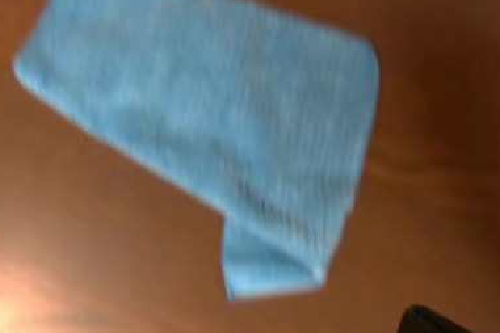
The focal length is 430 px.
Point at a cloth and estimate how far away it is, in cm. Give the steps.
Location: (221, 87)
Endpoints: (17, 76), (356, 187)
Span in pixels = sqrt((356 - 17)^2 + (187 - 76)^2) = 357 px
True span: about 30.2 cm
Distance = focal length * true span / span in pixels = 430 * 30.2 / 357 = 36.4 cm
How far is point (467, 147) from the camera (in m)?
0.377
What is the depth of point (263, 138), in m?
0.351
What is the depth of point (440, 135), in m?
0.377
